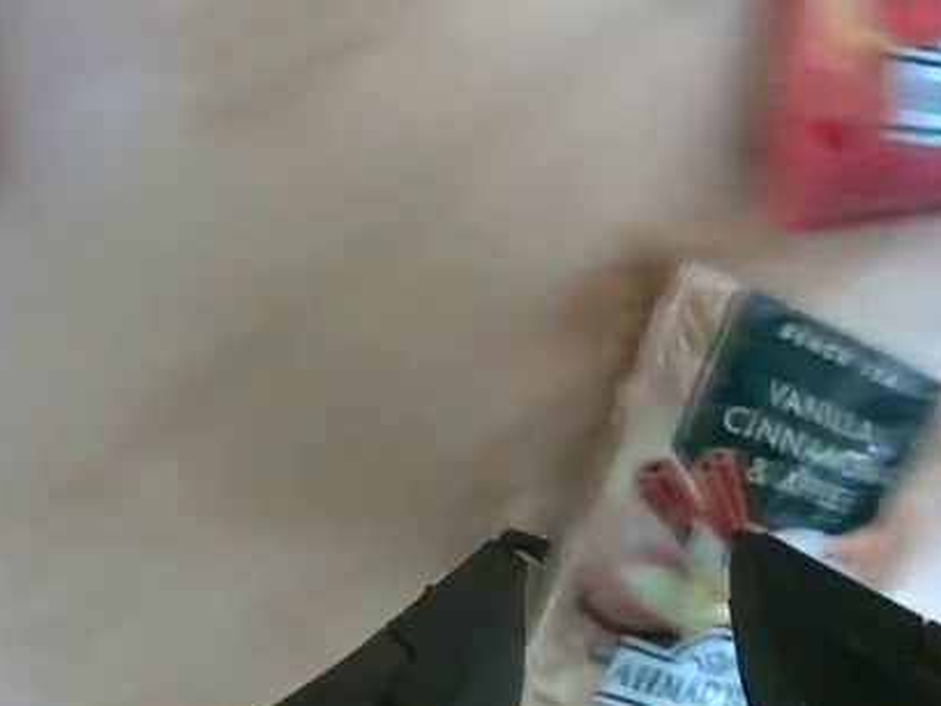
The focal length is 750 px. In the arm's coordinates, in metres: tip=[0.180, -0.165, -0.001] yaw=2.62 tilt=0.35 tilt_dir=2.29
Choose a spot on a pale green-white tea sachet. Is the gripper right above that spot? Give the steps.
Pale green-white tea sachet: pixel (778, 508)
Spot straight below the gripper: (618, 549)
Gap right in the image ≈ 0.026 m
Gap up in the image ≈ 0.002 m
Image right, in the arm's axes = (cos(yaw), sin(yaw)) = (cos(2.62), sin(2.62)) = (-0.867, 0.498)
Image up, in the arm's axes = (-sin(yaw), cos(yaw)) = (-0.498, -0.867)
Move = gap right × image right + gap up × image up = 0.026 × (-0.867, 0.498) + 0.002 × (-0.498, -0.867) = (-0.024, 0.011) m
New position = tip + move = (0.180, -0.165) + (-0.024, 0.011) = (0.156, -0.154) m
Distance to move = √((-0.024)² + 0.011²) = 0.026 m
Lined up (within 0.02 m)? 0.026 ≥ 0.02, so no
